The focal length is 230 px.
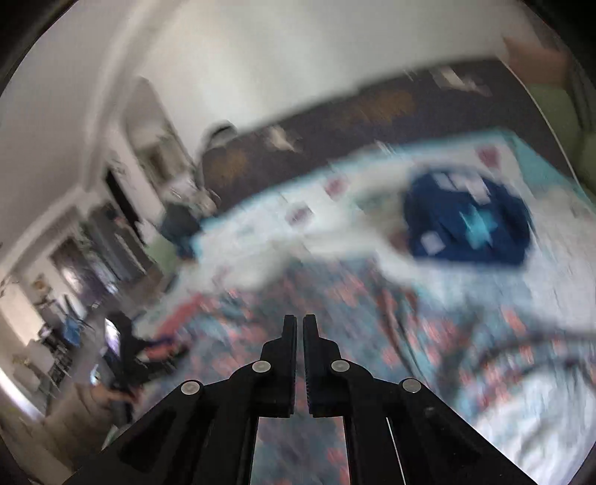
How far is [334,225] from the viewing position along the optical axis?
70.4 cm

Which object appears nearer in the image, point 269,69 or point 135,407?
point 135,407

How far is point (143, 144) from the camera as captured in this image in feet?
8.672

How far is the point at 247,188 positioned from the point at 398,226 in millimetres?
969

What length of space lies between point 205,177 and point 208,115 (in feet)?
1.740

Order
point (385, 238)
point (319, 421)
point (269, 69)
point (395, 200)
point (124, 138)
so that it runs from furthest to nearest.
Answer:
point (124, 138), point (269, 69), point (395, 200), point (385, 238), point (319, 421)

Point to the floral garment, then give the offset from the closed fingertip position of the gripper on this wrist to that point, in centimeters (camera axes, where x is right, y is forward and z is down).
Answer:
[372, 336], offset (8.6, 12.4, 5.2)

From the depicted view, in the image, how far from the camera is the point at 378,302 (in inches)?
11.37

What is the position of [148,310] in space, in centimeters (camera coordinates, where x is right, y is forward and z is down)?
(-76.6, 96.7, 24.7)

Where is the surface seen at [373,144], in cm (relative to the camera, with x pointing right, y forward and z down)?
(29.2, 78.7, -46.4)

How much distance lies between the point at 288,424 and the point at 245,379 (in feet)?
0.577

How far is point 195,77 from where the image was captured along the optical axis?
1.175 m

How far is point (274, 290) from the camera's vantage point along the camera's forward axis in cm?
41.7

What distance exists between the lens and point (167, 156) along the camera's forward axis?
128.00 inches

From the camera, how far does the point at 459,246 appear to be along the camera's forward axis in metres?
0.253

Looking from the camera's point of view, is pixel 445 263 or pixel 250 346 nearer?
pixel 445 263

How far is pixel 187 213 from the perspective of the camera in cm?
120.8

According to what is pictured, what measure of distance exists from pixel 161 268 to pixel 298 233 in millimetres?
963
